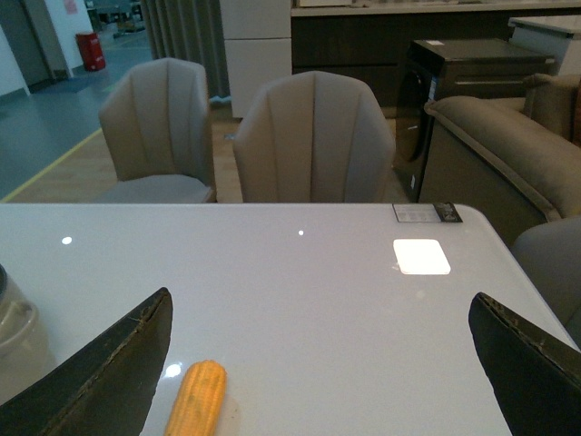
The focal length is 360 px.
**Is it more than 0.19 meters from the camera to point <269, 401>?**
yes

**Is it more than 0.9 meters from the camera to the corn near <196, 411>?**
no

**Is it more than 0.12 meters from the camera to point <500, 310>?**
no

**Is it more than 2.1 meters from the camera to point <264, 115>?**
no

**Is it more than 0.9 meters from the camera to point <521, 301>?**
no

